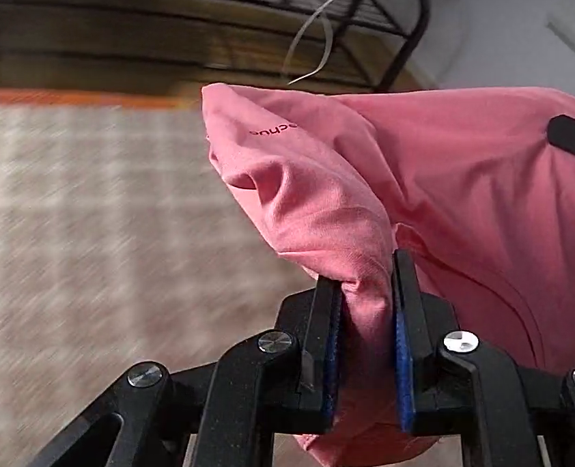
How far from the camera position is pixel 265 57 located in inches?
43.78

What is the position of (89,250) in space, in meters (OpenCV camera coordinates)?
(-0.141, 0.017, 0.276)

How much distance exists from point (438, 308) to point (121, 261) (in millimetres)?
240

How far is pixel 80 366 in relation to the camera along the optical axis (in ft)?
0.75

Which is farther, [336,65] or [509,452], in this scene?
[336,65]

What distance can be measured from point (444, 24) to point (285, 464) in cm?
146.6

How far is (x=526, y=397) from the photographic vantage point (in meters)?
0.07

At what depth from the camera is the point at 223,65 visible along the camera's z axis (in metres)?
1.01

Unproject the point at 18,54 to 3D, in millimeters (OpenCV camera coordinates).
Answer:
(-638, -358, 755)

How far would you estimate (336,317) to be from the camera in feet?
0.33

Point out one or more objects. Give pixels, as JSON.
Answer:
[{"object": "pink garment", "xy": [418, 201]}]

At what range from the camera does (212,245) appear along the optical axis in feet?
1.04

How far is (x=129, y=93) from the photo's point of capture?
0.84m

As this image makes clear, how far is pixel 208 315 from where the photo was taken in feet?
0.93

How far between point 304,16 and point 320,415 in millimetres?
1490

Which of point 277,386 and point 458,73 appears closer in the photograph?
point 277,386
